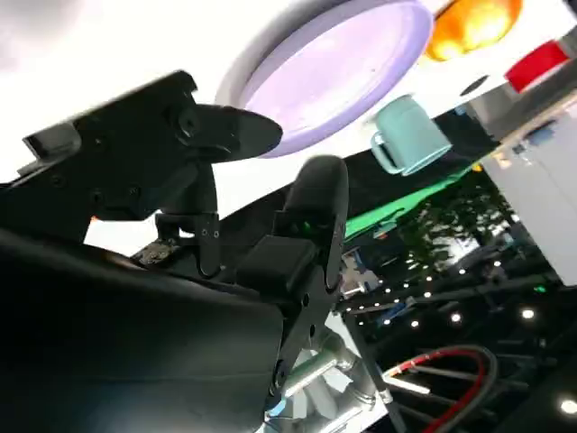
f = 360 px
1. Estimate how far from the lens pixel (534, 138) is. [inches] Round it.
~82 inches
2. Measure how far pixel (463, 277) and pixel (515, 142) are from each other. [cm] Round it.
~262 centimetres
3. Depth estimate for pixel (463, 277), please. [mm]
~4458 millimetres
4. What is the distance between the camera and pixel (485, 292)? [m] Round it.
~4.31 metres
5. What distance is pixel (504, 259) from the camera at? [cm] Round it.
~420 centimetres
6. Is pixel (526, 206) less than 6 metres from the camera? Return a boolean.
true
